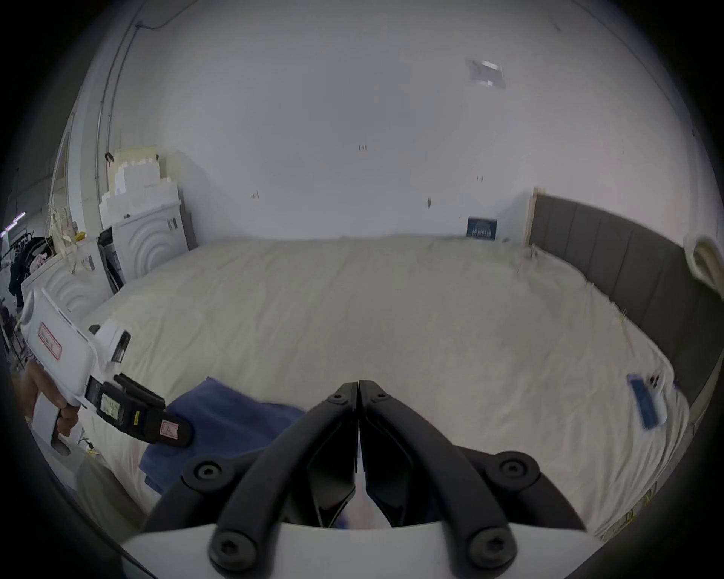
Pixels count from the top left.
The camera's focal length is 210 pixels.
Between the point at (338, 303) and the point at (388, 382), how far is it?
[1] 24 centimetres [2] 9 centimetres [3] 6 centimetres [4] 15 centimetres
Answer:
[1] 24 centimetres
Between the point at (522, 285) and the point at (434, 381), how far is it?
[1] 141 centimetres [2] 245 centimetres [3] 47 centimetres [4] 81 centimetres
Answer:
[3] 47 centimetres
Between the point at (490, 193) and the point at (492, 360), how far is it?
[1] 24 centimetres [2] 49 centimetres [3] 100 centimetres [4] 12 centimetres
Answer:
[3] 100 centimetres
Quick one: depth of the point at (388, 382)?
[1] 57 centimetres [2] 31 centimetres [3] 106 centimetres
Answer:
[2] 31 centimetres
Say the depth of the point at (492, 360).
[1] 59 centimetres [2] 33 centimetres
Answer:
[2] 33 centimetres
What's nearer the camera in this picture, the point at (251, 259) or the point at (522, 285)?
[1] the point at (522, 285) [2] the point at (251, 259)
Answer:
[1] the point at (522, 285)
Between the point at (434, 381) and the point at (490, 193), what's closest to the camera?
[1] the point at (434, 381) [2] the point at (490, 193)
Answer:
[1] the point at (434, 381)
